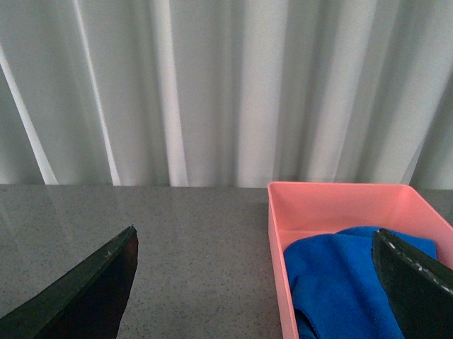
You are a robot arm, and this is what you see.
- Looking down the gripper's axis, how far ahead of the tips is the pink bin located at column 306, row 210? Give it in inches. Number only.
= 12.9
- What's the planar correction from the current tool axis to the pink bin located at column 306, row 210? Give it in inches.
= right 5.2, then down 9.5
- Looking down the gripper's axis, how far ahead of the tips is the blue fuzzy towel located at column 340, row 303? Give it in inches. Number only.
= 5.6
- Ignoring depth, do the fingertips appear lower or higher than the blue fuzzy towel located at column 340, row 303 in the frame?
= higher
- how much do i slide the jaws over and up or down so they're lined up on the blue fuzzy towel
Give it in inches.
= right 5.2, then down 9.5
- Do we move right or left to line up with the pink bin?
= right
